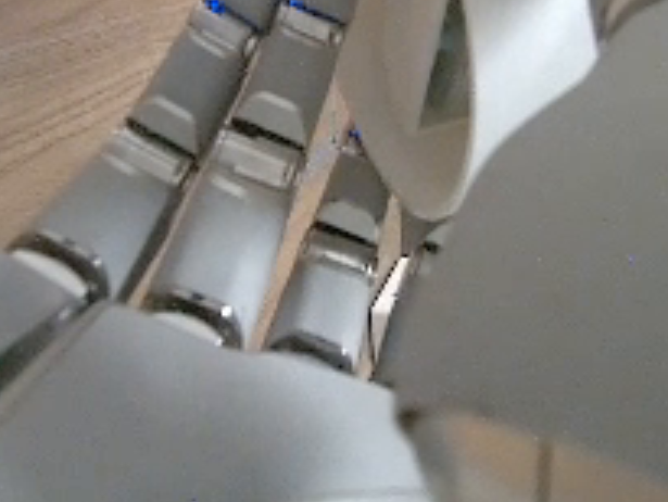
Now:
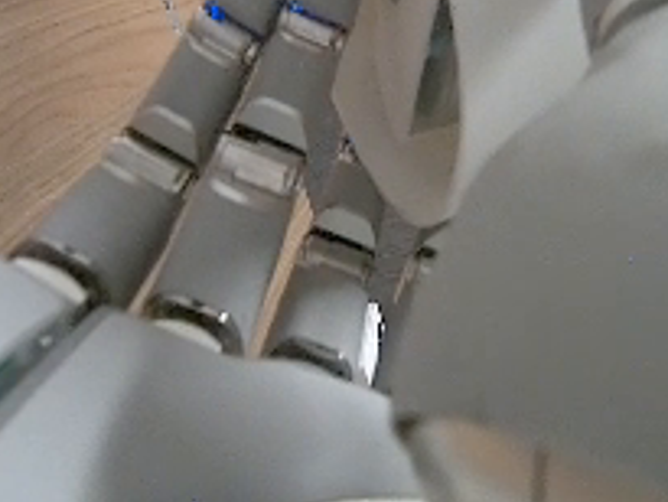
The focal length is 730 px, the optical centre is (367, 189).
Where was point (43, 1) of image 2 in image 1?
out of view
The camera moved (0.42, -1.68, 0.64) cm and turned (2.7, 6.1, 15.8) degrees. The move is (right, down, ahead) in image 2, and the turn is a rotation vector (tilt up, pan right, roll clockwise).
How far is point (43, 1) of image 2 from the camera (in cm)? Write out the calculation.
Same point in image 1: out of view, so can't triangulate
Estimated depth: about 43.1 cm
